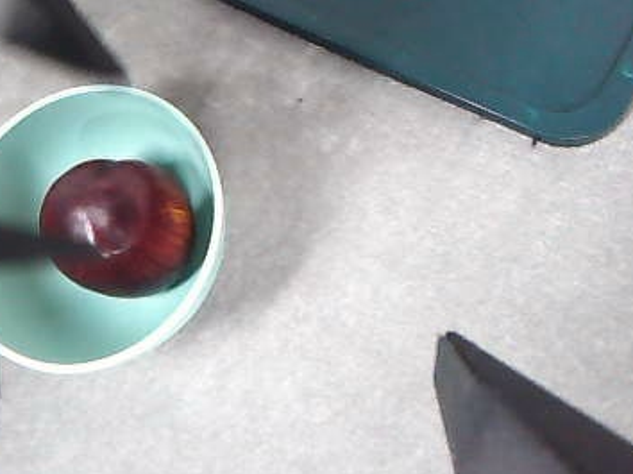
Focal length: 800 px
I'd like the distance from the camera to the plum near (117,226). I need it in cm. Just the number. 31.7
I'd like the distance from the camera to the bowl near (15,340). I need it in cm. Just the number. 33.9
How far must I translate sideways so my jaws align with the bowl near (15,340), in cm? Just the number. Count left as positive. 8.5
